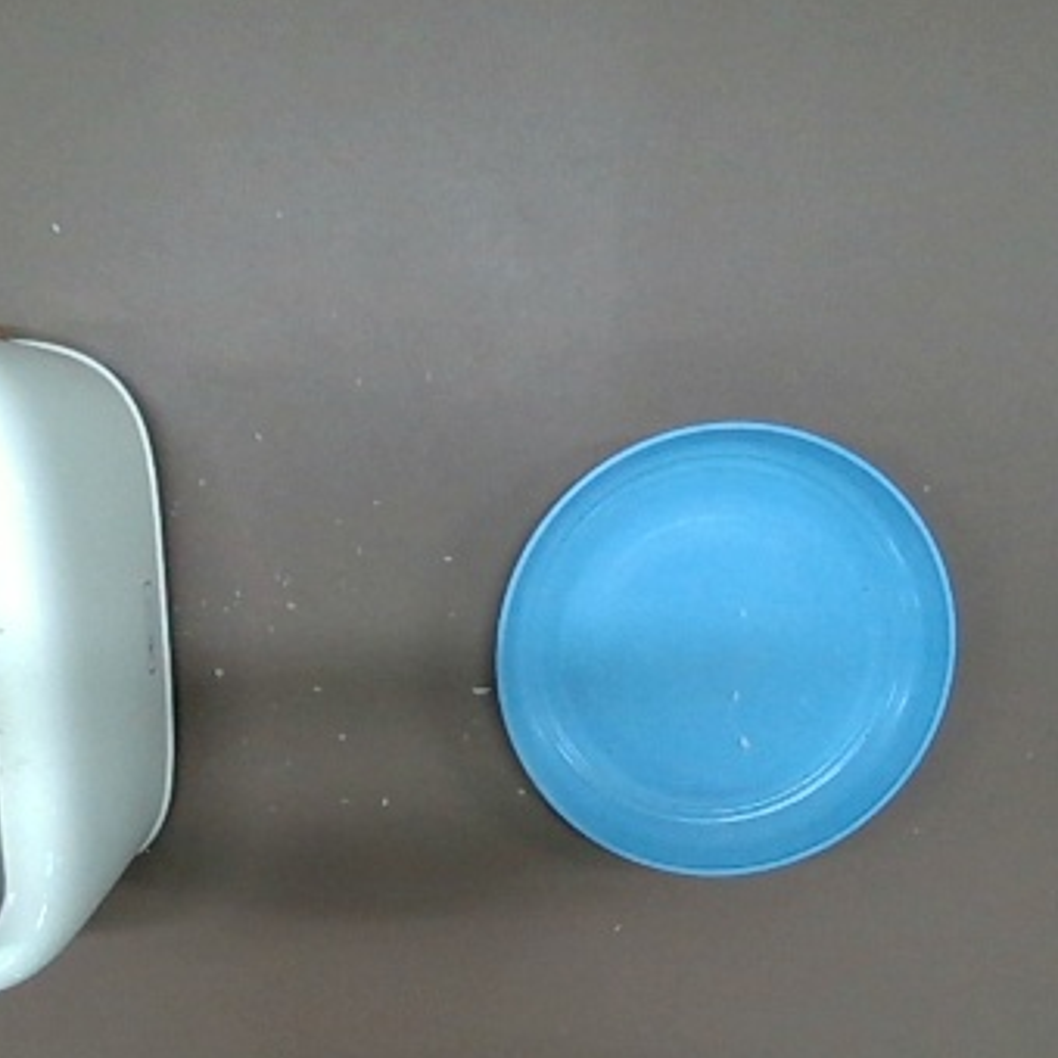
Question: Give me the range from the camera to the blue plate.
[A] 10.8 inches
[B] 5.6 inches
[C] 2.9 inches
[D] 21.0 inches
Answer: D

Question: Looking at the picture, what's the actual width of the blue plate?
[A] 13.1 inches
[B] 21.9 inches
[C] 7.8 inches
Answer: C

